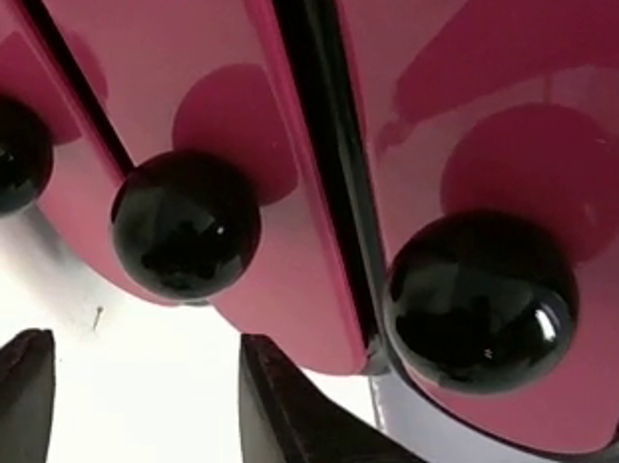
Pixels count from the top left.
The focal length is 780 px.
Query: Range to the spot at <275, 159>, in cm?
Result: 15.0cm.
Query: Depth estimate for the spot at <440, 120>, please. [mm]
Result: 127mm.
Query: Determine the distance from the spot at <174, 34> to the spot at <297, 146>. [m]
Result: 0.029m.
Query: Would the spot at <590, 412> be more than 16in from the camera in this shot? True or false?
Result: False.
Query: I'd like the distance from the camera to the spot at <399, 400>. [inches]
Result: 28.4in.
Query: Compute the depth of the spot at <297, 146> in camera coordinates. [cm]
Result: 14.3cm.
